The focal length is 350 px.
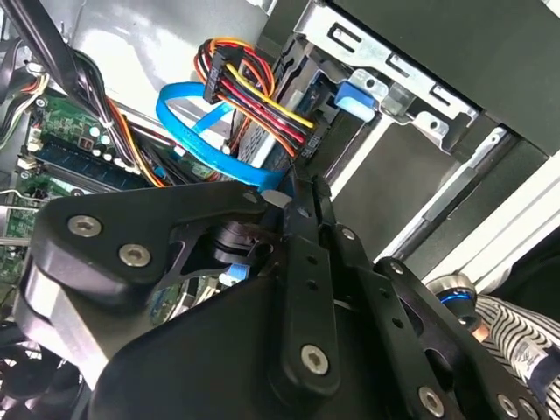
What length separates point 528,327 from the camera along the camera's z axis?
2.080 ft

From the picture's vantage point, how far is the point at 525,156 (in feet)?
0.48

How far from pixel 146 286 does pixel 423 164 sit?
17.0 cm

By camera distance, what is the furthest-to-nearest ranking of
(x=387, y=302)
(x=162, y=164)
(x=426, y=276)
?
(x=162, y=164), (x=426, y=276), (x=387, y=302)

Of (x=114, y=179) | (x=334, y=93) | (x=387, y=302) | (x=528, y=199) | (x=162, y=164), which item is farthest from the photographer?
(x=528, y=199)

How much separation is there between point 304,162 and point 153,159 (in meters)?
0.14

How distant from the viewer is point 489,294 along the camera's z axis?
0.72 m

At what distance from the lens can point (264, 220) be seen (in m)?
0.11

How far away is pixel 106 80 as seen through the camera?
280 millimetres

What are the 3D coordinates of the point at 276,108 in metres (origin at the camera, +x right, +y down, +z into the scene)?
(-0.001, -0.043, 0.148)

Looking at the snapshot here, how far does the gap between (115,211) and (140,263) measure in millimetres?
16

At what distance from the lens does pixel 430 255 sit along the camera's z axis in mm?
172

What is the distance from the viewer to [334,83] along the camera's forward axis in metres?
0.14

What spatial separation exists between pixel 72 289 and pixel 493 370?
0.329 ft

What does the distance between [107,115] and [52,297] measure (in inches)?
7.18

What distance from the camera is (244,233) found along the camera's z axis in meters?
0.11

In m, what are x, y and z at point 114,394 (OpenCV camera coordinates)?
(-0.024, 0.028, 0.051)

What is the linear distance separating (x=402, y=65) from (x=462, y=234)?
88mm

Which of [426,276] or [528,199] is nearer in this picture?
[426,276]

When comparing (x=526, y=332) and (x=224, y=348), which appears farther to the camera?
(x=526, y=332)

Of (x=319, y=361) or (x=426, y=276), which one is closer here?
(x=319, y=361)

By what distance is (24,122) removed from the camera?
0.917 feet

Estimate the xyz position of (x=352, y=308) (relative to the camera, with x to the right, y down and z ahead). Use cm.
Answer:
(2.0, 2.7, 9.3)
